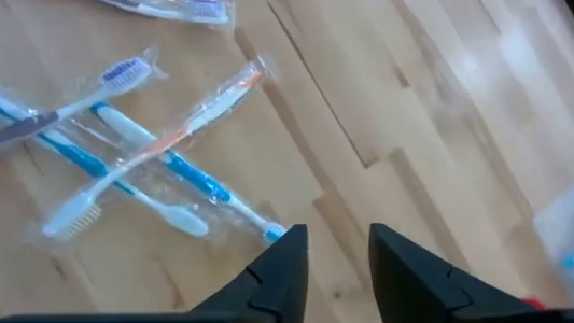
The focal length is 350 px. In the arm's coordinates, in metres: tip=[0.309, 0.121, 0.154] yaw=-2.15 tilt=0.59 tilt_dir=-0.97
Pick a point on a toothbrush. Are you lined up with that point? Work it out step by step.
Toothbrush: pixel (57, 138)
Spot straight below the gripper: (273, 244)
Error right in the image ~ -0.146 m
Error up in the image ~ 0.068 m
Image right, in the arm's axes = (cos(yaw), sin(yaw)) = (cos(-2.15), sin(-2.15)) = (-0.547, -0.837)
Image up, in the arm's axes = (-sin(yaw), cos(yaw)) = (0.837, -0.547)
Move = error right * image right + error up * image up = -0.146 * (-0.547, -0.837) + 0.068 * (0.837, -0.547) = (0.137, 0.085) m
Goal = tip + move = (0.309, 0.121) + (0.137, 0.085) = (0.446, 0.206) m
Distance to move = sqrt(0.137**2 + 0.085**2) = 0.161 m
Lined up (within 0.02 m)? 0.161 >= 0.02, so no
